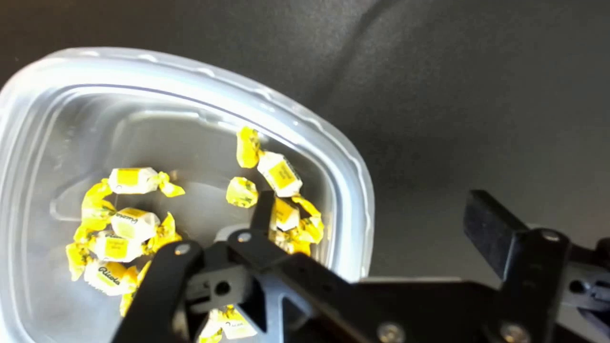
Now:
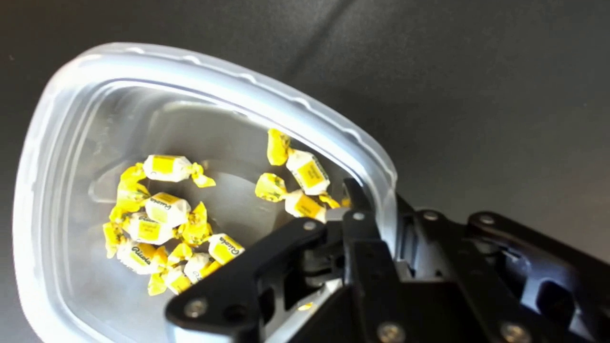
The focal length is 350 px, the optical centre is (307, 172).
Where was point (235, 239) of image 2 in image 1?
hidden
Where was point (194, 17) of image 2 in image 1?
[201, 23]
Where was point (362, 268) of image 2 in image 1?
on the gripper
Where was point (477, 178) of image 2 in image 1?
[496, 194]
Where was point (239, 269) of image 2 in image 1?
on the gripper
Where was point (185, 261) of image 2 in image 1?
hidden
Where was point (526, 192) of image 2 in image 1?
[551, 211]
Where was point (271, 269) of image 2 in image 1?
on the gripper
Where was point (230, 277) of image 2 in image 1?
on the gripper
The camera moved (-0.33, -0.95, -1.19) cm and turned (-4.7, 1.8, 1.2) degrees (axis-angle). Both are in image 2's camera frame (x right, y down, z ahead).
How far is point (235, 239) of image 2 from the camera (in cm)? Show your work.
Same point in image 1: hidden, so can't triangulate
Depth by eye ≈ 20.9 cm
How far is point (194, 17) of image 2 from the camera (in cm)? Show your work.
Same point in image 1: (201, 23)
Lens distortion: small
Without the rotation = (201, 23) rotated by (4.7, -1.8, -1.2) degrees = (181, -11)
Shift in y = -11 − 17 = -28 px
Pixels from centre = -11 − 172 = -183 px
Depth = (focal length × move down − pixels from centre × move ahead) / shift = (350 × (-0.95) − (-183) × (-1.19)) / (-28) = (-332.5 − 217.77) / (-28) = -550.27 / (-28) = 19.7 cm
